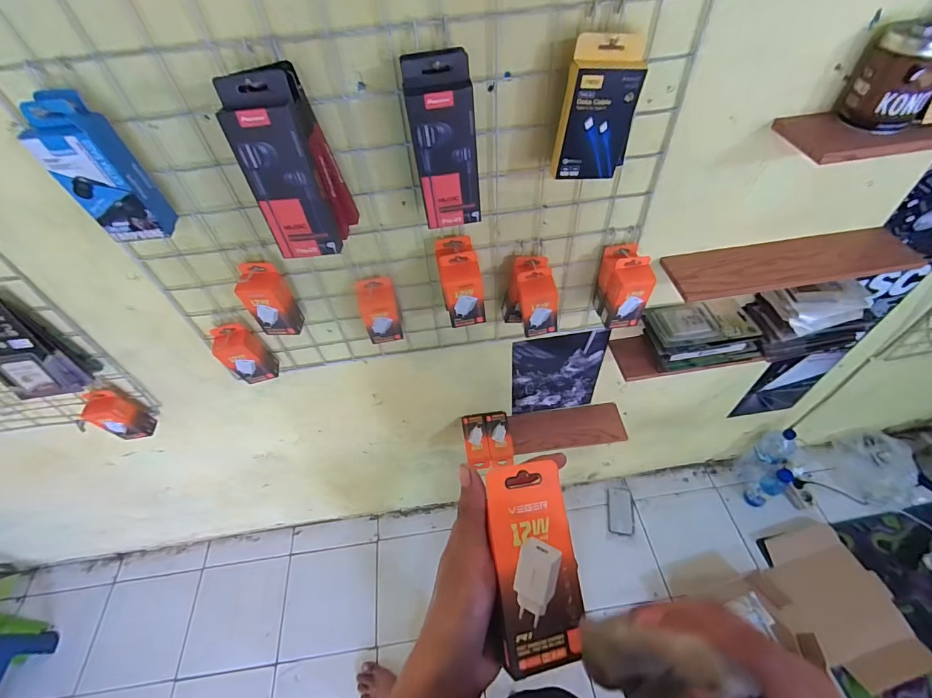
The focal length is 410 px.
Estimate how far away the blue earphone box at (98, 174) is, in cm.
45.7
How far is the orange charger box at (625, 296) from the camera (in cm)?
66.9
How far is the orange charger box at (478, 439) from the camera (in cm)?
99.5
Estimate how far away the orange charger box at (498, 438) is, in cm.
99.6
